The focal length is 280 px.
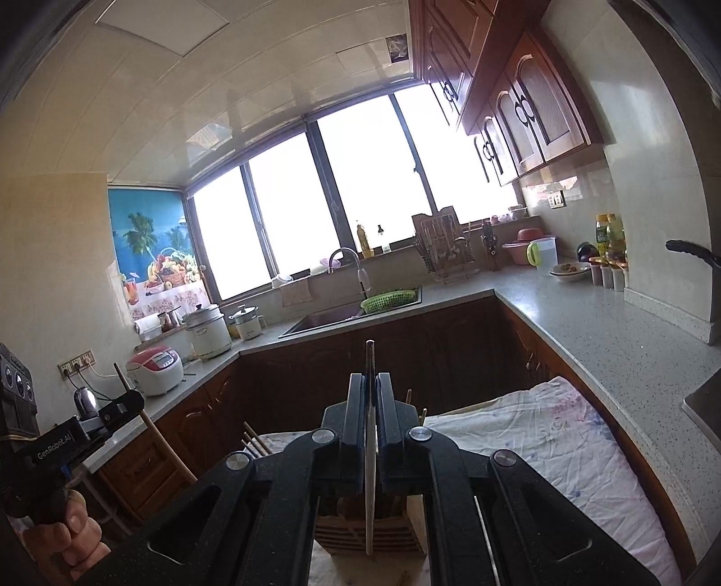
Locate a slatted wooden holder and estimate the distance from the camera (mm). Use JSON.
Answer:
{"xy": [398, 534], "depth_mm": 223}

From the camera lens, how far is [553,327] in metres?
0.59

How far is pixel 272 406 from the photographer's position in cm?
148.5

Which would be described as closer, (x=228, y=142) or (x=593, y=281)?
(x=593, y=281)

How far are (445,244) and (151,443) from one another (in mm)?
1693

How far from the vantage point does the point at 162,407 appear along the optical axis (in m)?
0.87

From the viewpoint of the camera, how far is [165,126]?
1050 millimetres

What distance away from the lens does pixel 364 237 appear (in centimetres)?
168.4

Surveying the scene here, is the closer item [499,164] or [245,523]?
[245,523]

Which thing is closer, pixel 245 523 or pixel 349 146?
pixel 245 523

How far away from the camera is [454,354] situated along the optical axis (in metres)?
1.21

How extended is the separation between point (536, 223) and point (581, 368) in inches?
54.16

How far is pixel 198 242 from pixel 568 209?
2657 millimetres

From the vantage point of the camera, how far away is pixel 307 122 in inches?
65.01

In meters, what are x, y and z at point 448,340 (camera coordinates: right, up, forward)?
(0.367, -0.142, 1.194)

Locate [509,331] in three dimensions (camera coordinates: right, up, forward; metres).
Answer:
(0.562, -0.091, 0.985)

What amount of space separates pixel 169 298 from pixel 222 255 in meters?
0.60

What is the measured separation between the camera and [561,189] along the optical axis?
1039 millimetres
